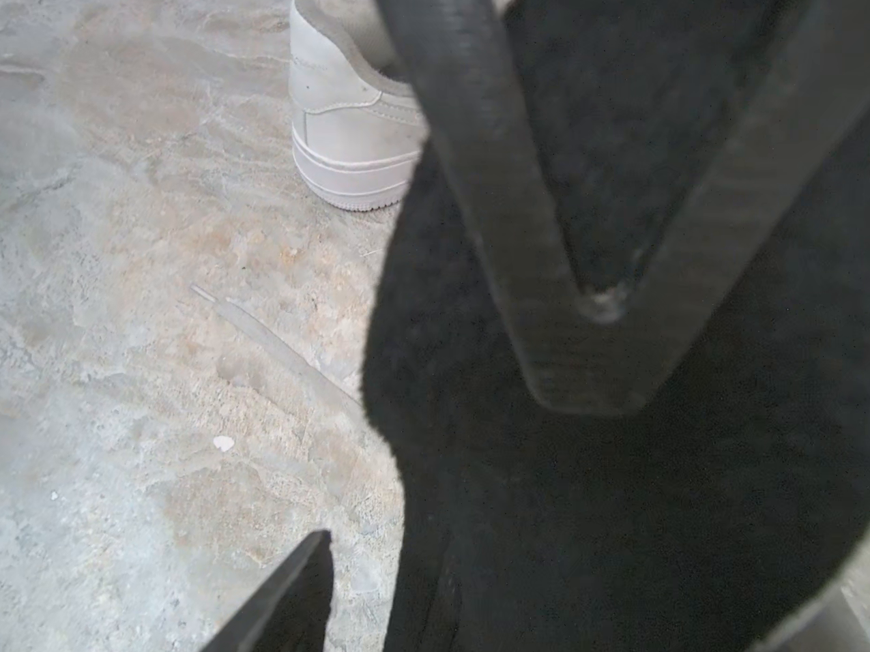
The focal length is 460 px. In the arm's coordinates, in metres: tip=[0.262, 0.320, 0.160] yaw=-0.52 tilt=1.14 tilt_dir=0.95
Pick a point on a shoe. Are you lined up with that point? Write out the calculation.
Shoe: pixel (357, 122)
Where the gripper would land if it went straight down: (424, 621)
Error right in the image ≈ -0.071 m
Error up in the image ≈ 0.222 m
Image right, in the arm's axes = (cos(yaw), sin(yaw)) = (cos(-0.52), sin(-0.52)) = (0.868, -0.497)
Image up, in the arm's axes = (-sin(yaw), cos(yaw)) = (0.497, 0.868)
Move = error right · image right + error up · image up = -0.071 · (0.868, -0.497) + 0.222 · (0.497, 0.868) = (0.049, 0.228) m
Target = tip + move = (0.262, 0.320) + (0.049, 0.228) = (0.311, 0.548) m
Distance to move = √(0.049² + 0.228²) = 0.233 m
Lined up (within 0.02 m)? 0.233 ≥ 0.02, so no
